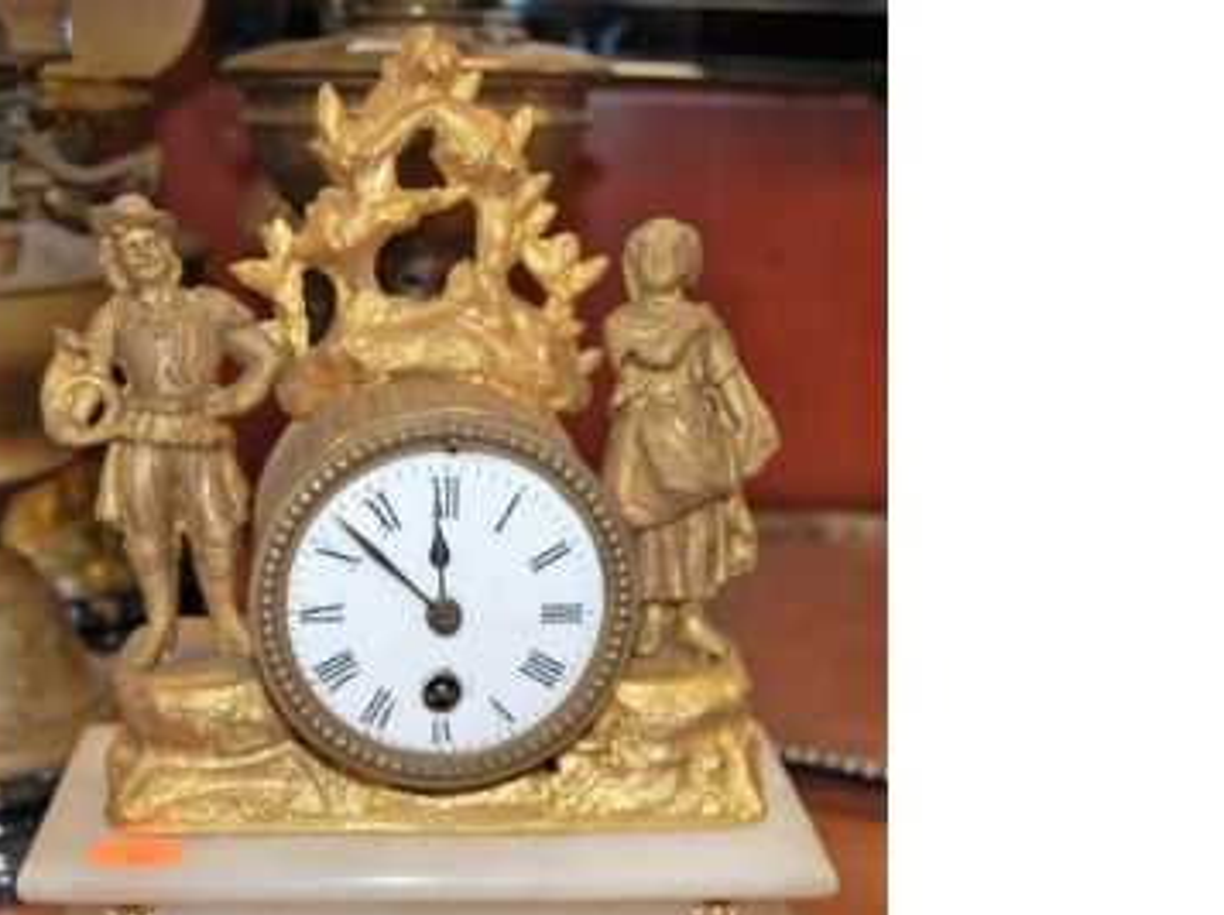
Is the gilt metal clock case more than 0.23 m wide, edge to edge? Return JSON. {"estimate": false}
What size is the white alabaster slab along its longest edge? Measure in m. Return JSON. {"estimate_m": 0.199}
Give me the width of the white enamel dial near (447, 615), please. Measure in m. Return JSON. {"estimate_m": 0.087}
